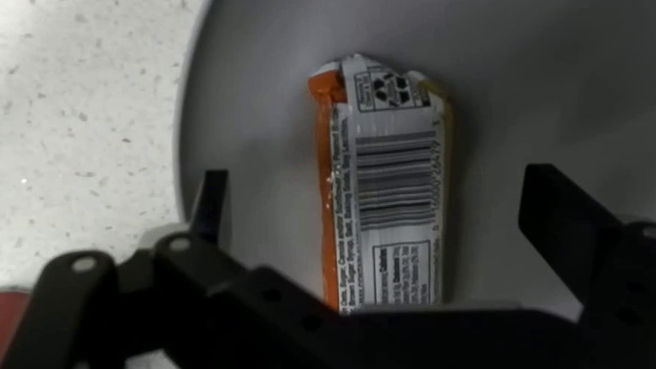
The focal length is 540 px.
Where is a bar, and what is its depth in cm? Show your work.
Pixel: (387, 162)
Endpoints: (320, 185), (446, 176)
Size in the image = √((446 − 320)² + (185 − 176)²) = 126 px
True size ≈ 4.0 cm
Distance = focal length × true size / size in the image = 540 × 4.0 / 126 = 17.1 cm
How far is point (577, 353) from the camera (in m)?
0.07
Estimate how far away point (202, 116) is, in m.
0.18
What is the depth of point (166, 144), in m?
0.19
